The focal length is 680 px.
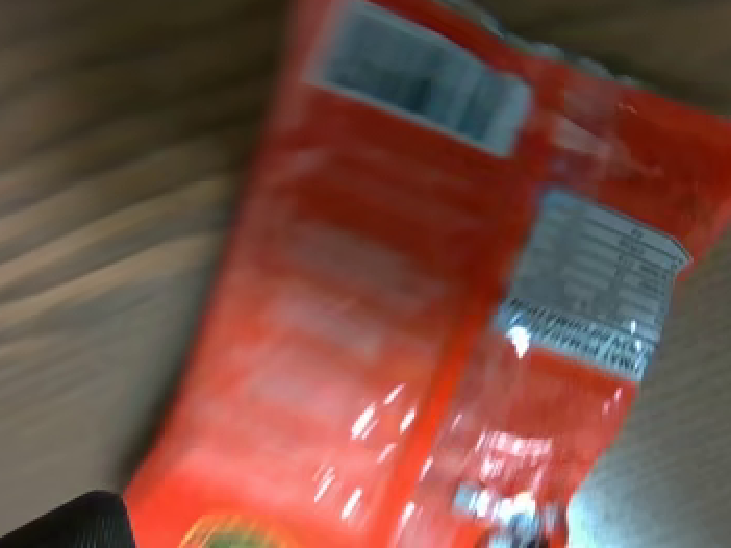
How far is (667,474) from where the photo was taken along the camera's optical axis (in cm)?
17.7

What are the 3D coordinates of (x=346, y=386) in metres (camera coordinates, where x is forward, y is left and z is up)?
(0.135, 0.003, -0.022)

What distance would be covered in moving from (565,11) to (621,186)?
5.4 cm

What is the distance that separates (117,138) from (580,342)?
0.378 ft

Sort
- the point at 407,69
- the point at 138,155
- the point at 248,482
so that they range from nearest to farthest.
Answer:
1. the point at 407,69
2. the point at 248,482
3. the point at 138,155

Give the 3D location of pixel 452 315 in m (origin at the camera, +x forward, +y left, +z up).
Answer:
(0.129, -0.017, -0.008)

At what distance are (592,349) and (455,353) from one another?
2.7cm

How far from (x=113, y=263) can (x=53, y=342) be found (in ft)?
0.085

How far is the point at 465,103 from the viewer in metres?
0.123

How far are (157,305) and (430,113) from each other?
88 millimetres

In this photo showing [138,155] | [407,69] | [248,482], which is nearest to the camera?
[407,69]

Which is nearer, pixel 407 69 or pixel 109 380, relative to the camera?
pixel 407 69

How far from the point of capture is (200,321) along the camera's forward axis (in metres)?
0.173

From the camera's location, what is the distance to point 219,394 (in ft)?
0.461

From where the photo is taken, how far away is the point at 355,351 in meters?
0.133

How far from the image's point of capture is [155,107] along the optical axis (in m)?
0.164

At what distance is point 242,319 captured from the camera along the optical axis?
0.137m

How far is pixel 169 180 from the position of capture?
6.57 inches

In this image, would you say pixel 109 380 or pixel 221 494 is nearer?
pixel 221 494

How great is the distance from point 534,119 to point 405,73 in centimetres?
2.5

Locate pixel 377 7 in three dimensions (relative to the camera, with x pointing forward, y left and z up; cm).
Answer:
(12.2, -0.3, 4.7)

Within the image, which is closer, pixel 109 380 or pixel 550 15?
pixel 550 15

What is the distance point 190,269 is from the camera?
17.1 cm
